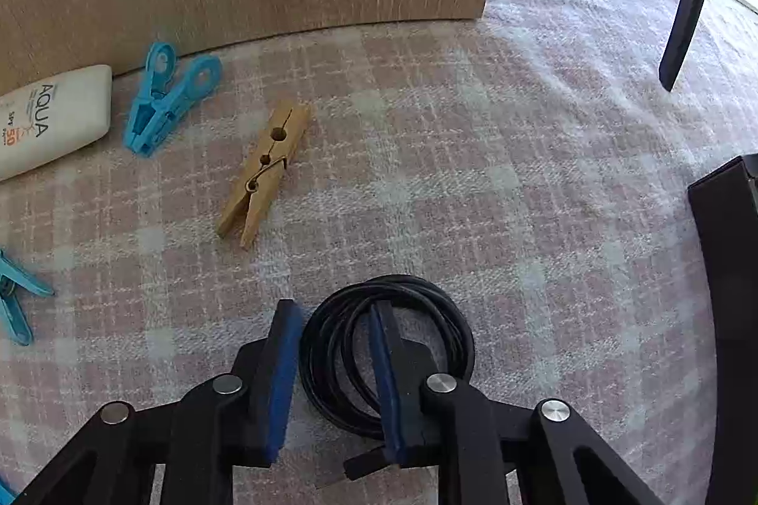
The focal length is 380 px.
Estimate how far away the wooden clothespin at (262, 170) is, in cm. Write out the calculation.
Real span ≈ 1.4 cm
Opposite edges: (245, 162), (280, 179)
Span in pixels = √((280 − 245)² + (179 − 162)²) = 39 px
Distance from the camera = focal length × real span / span in pixels = 380 × 1.4 / 39 = 13.6 cm
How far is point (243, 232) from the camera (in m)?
0.131
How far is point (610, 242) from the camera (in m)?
0.133
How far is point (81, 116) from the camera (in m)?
0.130
